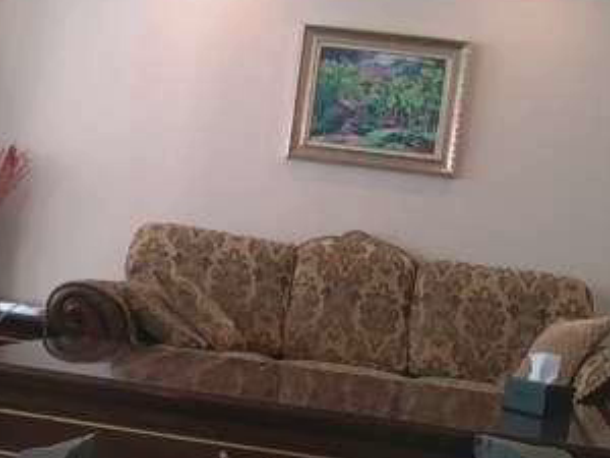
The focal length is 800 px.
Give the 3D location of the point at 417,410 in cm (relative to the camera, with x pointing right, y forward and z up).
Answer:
(24.7, 176.0, -40.1)

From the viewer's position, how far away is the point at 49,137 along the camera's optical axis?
379.5 centimetres

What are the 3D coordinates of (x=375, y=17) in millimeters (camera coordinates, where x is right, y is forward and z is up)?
(321, 3807, 990)

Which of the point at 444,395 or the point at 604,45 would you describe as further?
the point at 604,45

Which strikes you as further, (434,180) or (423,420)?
(434,180)

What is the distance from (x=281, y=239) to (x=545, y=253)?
1.209 metres

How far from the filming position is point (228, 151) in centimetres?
377.3

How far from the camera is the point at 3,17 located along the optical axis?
151.31 inches

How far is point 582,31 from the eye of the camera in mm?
3782

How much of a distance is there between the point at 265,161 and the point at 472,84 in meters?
1.023

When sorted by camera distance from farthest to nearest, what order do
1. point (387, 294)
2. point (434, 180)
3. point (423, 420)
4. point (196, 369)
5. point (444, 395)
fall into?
point (434, 180)
point (387, 294)
point (444, 395)
point (196, 369)
point (423, 420)

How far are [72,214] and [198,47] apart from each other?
100.1 cm

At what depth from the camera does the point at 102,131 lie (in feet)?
12.444

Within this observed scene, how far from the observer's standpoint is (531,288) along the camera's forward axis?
133.37 inches

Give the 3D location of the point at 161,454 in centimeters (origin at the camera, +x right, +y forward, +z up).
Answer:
(-30.1, 162.4, -47.2)

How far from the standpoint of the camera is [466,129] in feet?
12.324

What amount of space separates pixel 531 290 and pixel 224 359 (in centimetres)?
160.2

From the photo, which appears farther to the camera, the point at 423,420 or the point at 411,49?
the point at 411,49

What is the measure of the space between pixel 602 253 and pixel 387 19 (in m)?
1.463

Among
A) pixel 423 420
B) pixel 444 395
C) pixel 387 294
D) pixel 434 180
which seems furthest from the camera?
pixel 434 180

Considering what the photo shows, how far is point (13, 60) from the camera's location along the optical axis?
382.7 cm

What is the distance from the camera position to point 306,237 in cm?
373.7

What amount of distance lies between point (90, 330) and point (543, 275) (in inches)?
74.17
